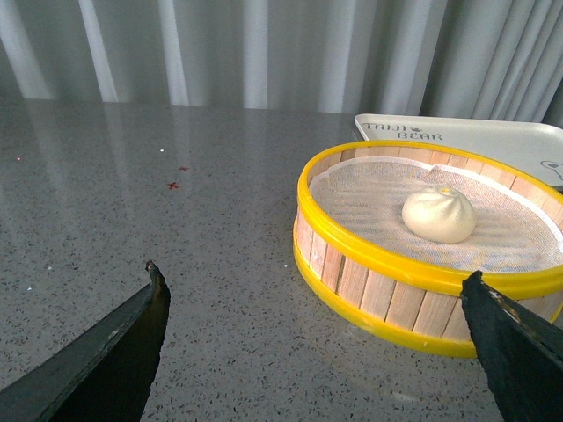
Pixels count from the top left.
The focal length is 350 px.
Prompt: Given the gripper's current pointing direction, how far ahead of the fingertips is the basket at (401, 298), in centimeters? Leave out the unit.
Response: 8

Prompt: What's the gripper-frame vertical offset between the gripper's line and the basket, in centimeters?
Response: 8 down

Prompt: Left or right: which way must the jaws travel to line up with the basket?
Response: right

